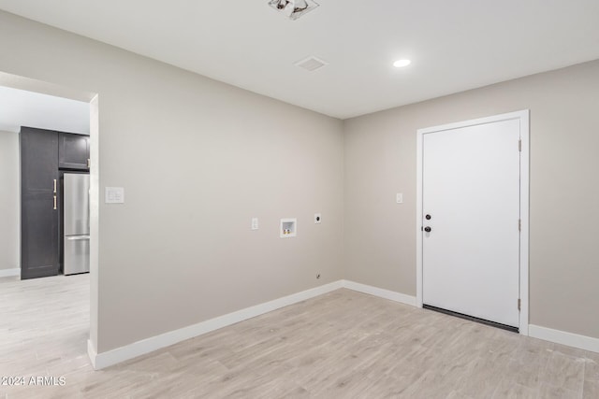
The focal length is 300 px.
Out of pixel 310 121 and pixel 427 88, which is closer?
pixel 427 88

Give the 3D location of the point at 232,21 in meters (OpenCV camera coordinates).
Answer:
(-0.46, -1.21, 2.03)

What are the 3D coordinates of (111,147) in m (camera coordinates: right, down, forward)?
(-1.48, -0.41, 2.35)

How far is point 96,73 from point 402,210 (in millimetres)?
3438

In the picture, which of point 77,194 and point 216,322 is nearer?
point 216,322

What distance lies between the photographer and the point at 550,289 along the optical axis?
276cm

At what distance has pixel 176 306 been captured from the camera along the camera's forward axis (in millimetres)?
2717

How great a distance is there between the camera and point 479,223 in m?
3.20

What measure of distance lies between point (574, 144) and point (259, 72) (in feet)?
9.57

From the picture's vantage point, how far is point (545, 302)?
2.79 meters

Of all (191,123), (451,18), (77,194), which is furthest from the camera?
(77,194)

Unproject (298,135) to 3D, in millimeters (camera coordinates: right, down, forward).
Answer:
(-18, -826, 3869)

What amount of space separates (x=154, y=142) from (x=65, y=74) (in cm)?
74

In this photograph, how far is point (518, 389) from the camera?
2068 mm

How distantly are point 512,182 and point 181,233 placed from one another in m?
3.26

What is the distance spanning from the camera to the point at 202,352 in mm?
2531

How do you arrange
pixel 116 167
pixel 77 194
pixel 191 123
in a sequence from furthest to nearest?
pixel 77 194 > pixel 191 123 > pixel 116 167

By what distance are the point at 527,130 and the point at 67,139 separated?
22.4ft

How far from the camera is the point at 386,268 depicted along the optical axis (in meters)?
3.98

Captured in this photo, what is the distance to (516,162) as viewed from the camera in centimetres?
296

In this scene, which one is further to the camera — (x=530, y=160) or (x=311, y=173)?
(x=311, y=173)

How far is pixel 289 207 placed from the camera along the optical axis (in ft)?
12.3

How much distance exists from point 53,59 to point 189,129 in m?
1.04
